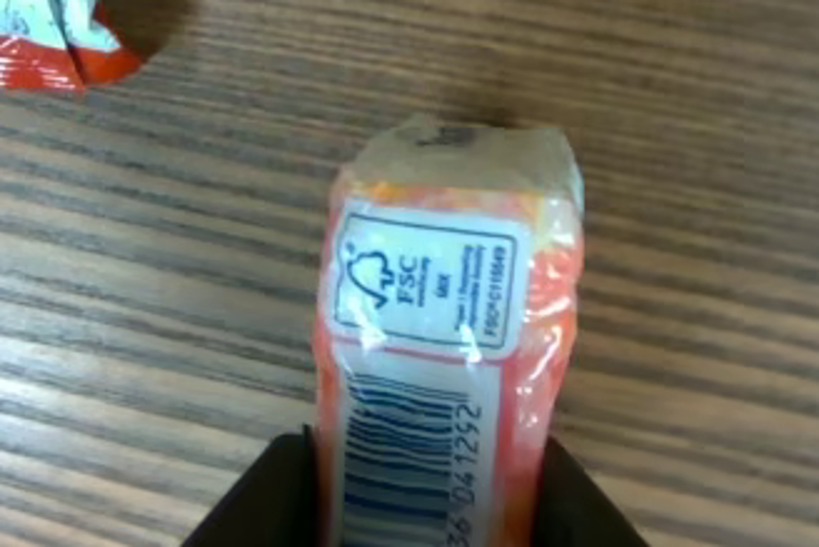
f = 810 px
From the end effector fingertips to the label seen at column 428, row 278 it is 32 millimeters.
